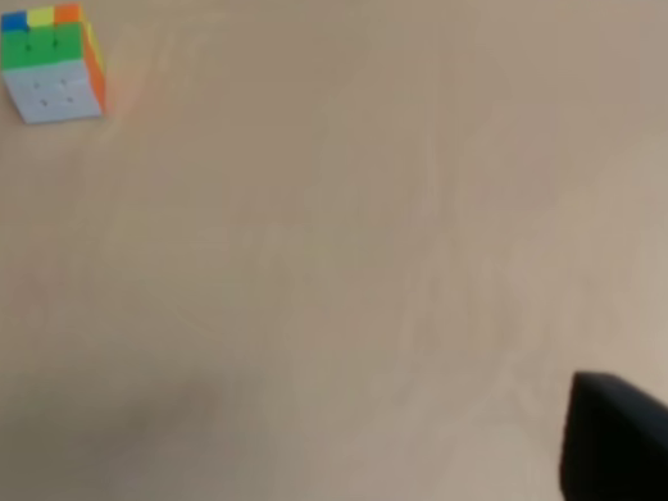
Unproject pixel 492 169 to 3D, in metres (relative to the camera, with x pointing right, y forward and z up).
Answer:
(0.106, 0.530, 0.054)

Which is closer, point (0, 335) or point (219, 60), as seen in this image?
point (0, 335)

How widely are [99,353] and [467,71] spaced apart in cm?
32.4

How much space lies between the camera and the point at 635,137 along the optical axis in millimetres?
544

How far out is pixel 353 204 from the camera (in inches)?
20.34

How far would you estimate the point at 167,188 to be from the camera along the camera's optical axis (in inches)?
20.64

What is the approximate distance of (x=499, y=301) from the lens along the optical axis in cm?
47.9

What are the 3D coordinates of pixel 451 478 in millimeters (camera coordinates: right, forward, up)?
(63, 424, -123)

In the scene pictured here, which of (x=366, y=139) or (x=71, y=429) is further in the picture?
(x=366, y=139)

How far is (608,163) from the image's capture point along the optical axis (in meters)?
0.533

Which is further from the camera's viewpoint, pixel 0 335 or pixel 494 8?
pixel 494 8

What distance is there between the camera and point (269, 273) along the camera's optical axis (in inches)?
19.31

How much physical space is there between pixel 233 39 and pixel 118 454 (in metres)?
0.320

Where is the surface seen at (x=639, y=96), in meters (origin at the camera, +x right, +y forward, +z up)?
(0.214, 0.564, 0.108)

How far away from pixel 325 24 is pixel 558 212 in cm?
23.0

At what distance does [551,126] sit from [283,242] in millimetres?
205

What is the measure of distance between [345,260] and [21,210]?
0.709 feet

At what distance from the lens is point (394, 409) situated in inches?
17.49

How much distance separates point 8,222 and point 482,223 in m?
0.307

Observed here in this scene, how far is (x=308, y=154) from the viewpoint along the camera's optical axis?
538 mm

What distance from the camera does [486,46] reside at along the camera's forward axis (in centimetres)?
59.0
